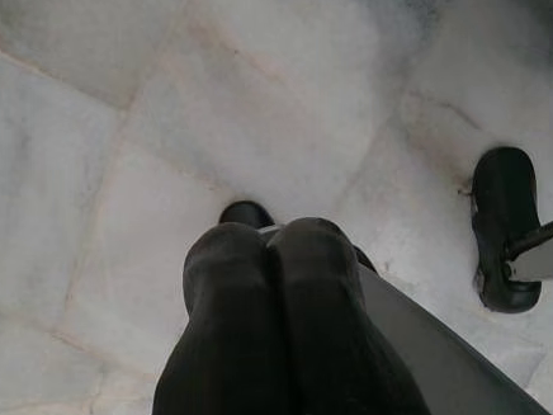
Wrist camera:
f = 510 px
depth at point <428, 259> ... 0.631 metres
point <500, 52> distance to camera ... 0.615 metres
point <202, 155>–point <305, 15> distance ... 0.195 metres
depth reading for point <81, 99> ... 0.578 metres
